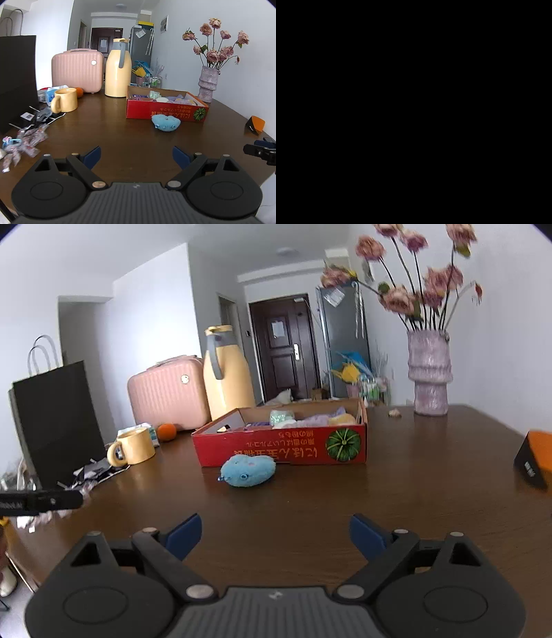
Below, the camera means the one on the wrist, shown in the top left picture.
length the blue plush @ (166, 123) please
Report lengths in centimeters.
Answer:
roughly 9.1 centimeters
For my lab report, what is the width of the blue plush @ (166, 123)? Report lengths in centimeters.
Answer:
roughly 5.2 centimeters
